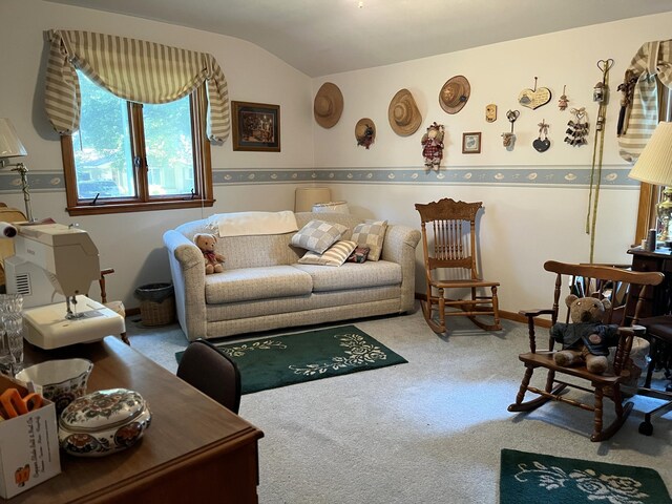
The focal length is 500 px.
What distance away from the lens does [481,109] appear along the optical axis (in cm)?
410

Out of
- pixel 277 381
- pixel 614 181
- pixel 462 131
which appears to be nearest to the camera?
pixel 277 381

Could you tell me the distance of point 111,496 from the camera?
81 cm

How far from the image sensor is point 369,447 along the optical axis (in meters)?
2.28

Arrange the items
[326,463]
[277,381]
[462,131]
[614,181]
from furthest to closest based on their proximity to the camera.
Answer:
[462,131], [614,181], [277,381], [326,463]

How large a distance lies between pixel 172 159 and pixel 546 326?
351 centimetres

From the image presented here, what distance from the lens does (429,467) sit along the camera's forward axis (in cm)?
212

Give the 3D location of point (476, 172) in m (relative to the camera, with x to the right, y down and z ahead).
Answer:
(1.18, -0.67, 4.21)

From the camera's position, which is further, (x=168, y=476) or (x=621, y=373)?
(x=621, y=373)

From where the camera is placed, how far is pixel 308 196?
5.21m

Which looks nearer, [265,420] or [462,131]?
[265,420]

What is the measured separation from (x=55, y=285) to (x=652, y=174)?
290cm

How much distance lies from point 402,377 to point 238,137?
295 centimetres

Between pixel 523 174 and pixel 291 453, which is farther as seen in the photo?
pixel 523 174

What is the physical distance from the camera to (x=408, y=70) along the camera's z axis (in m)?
4.54

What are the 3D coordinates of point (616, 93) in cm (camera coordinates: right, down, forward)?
(191, -107, 339)

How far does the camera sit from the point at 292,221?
4.45 meters

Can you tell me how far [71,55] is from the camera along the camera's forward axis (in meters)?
3.73

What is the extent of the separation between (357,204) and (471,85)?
5.39 ft

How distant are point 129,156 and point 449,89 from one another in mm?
2805

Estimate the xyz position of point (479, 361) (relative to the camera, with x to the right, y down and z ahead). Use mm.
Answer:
(941, 720, 3275)

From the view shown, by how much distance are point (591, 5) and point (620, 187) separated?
1.21m

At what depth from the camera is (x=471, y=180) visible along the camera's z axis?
167 inches
